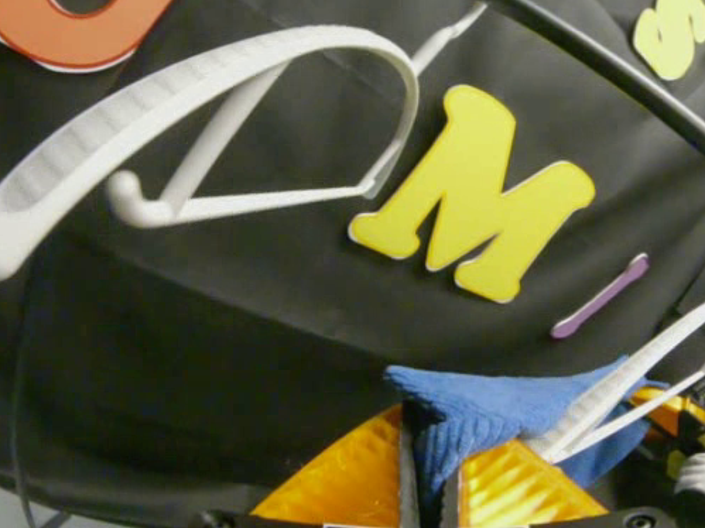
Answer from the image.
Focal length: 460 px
Find the distance between the point at column 130, row 26 and the camera.
Answer: Roughly 36.4 centimetres
Find the distance between the point at column 191, row 420 and the camera.
Answer: Roughly 70.1 centimetres
Find the distance between the point at column 595, row 514 and the camera.
Answer: Roughly 7.6 centimetres
Find the distance between the point at column 174, row 494 and the camera.
Answer: Roughly 89.5 centimetres
Find the distance between the point at column 605, row 199 and the camera.
Answer: Roughly 66.7 centimetres
Find the distance between the point at column 365, row 411 and the camera.
Answer: Roughly 79.3 centimetres
Can you tell how far the point at column 288, row 381 is from the camera?
Answer: Roughly 69.2 centimetres
